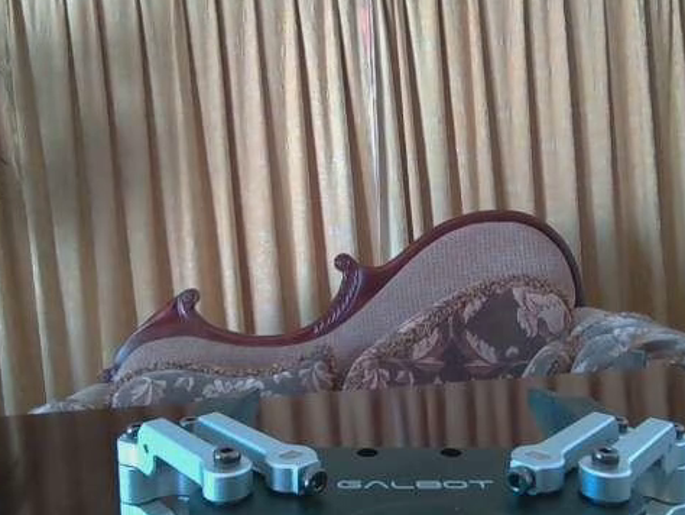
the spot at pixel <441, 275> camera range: 189.4cm
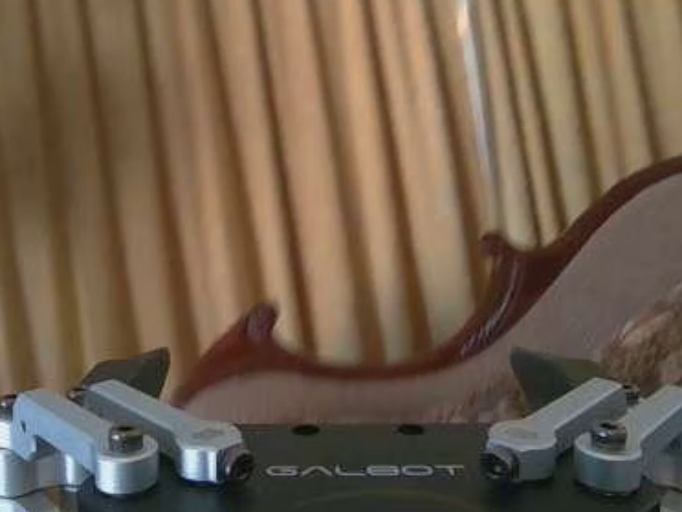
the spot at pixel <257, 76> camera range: 217.7cm
